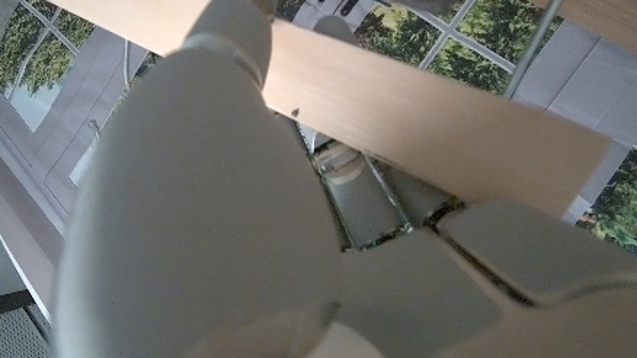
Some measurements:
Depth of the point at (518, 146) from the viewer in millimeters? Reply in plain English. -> Its depth is about 110mm.
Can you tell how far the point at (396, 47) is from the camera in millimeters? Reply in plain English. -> That's 518mm.
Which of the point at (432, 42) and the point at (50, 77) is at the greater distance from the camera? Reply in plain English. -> The point at (50, 77) is further.
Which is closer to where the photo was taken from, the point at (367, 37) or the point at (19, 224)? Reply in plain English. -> The point at (367, 37) is nearer.
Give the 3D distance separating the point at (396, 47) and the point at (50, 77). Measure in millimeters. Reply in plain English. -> Around 731mm.
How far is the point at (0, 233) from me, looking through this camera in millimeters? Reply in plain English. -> 628mm from the camera.
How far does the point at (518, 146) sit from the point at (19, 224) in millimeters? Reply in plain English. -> They're about 887mm apart.
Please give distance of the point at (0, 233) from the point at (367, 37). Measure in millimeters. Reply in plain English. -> Roughly 843mm.
